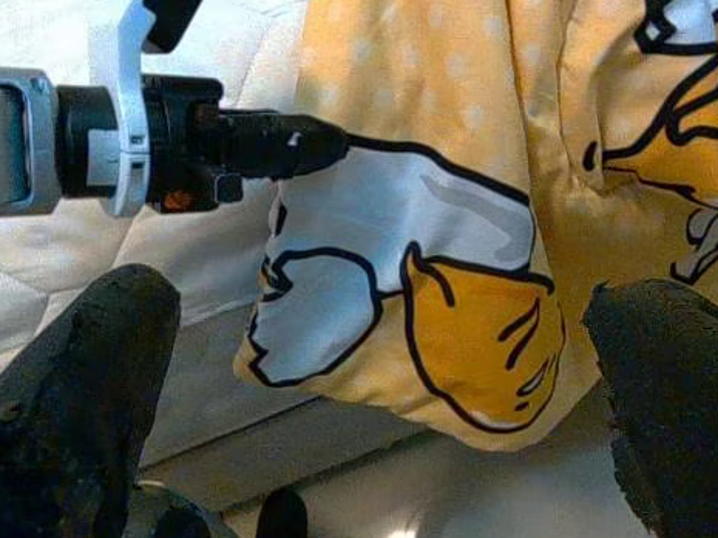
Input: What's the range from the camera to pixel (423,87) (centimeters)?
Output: 31.0 centimeters
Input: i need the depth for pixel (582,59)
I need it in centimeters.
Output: 29.9 centimeters
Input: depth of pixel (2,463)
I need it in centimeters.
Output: 5.9 centimeters
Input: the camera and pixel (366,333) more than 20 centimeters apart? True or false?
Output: true
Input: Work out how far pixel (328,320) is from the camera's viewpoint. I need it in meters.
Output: 0.385 meters
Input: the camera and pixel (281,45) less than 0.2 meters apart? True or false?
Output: false
